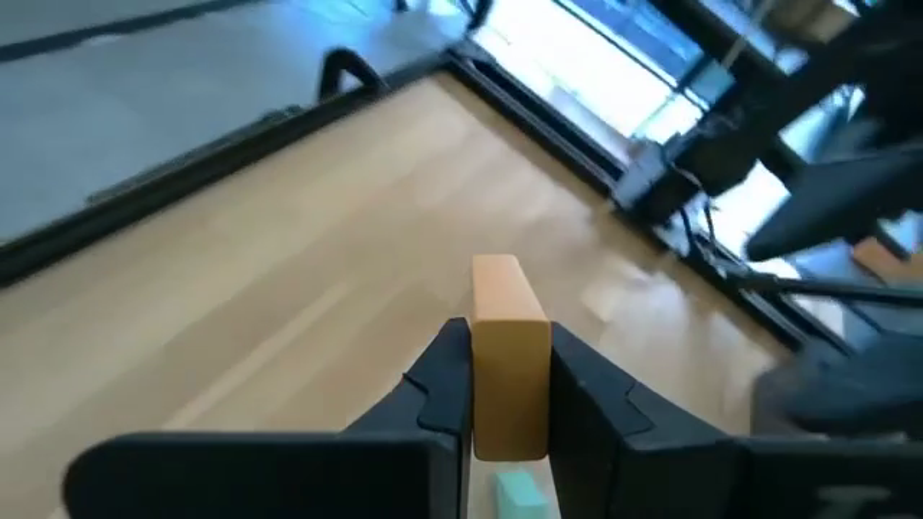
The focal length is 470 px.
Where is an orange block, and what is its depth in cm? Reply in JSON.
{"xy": [511, 326], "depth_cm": 8.6}
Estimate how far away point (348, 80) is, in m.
0.57
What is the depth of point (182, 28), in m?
1.73
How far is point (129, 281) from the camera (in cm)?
35.4
